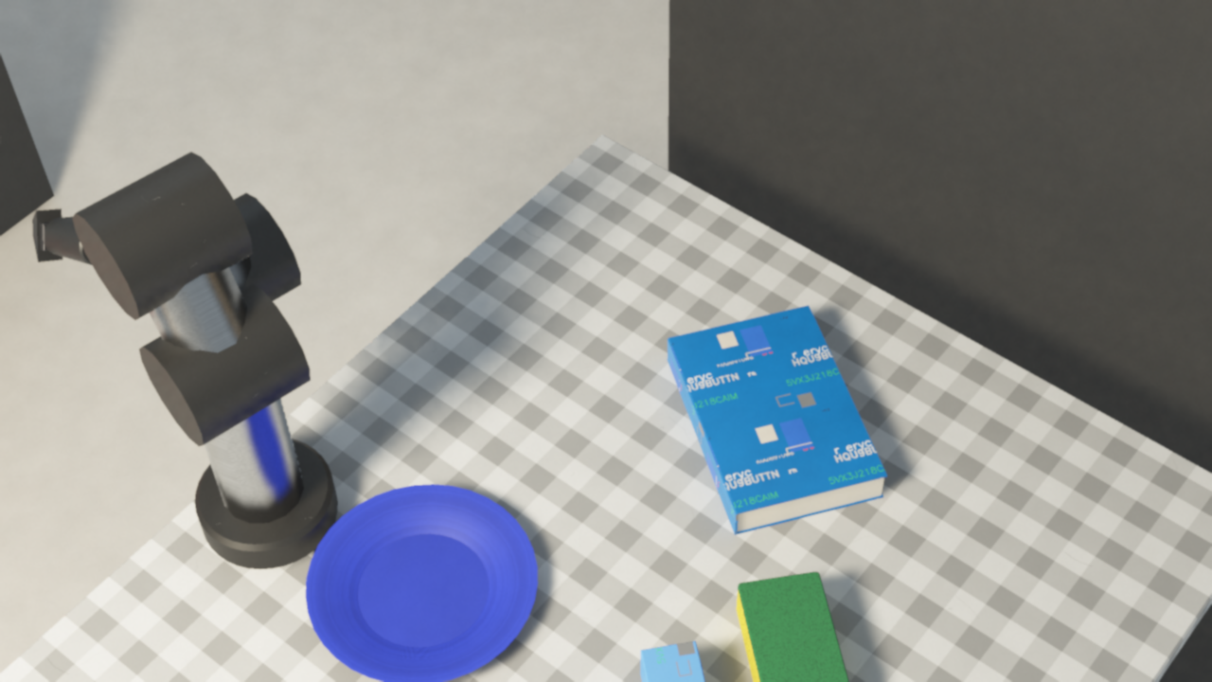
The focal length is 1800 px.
Question: What's nearer the camera in this picture, the spot at (180,408) or the spot at (95,122)?
Answer: I'd say the spot at (180,408).

Question: Looking at this photo, what's the depth of the book seen at (775,420)? A rough figure will do.
Answer: Depth: 1.5 meters.

Question: What's the range from the camera to the plate seen at (421,583)? A rough figure will do.
Answer: The camera is 1.4 meters from the plate seen at (421,583).

Question: The spot at (739,26) — depth? A rough figure will do.
Answer: That's 1.7 meters.

